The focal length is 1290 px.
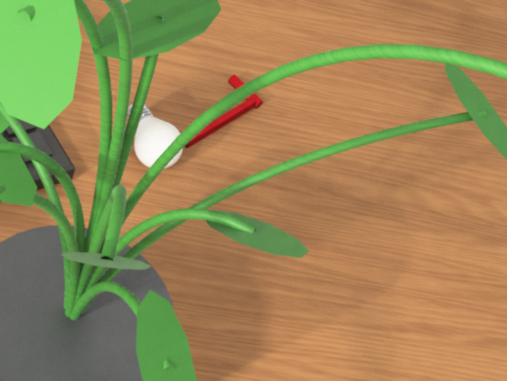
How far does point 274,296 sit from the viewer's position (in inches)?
26.68

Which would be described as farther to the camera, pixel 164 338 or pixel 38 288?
pixel 38 288

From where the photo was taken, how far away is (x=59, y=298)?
21.41 inches

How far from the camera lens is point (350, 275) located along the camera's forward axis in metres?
0.70

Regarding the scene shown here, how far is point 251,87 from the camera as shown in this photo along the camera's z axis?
39.5cm

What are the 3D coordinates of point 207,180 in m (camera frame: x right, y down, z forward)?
(-0.025, -0.005, 0.713)

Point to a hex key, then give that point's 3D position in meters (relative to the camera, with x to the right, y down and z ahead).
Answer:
[230, 114], at (-0.013, -0.043, 0.739)

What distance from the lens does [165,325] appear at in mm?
455

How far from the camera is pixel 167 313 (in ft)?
1.50

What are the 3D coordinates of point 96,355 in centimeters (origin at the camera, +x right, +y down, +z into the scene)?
(-6.5, 6.8, 53.2)

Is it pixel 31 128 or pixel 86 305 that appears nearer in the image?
pixel 86 305

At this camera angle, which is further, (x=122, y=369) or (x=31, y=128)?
(x=31, y=128)

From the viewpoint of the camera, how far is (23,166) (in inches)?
17.04

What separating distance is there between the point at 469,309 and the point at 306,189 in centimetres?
11.2

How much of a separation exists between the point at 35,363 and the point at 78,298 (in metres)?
0.03

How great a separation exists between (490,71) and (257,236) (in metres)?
0.15

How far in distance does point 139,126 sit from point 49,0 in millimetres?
390

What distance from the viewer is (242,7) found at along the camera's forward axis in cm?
80.6
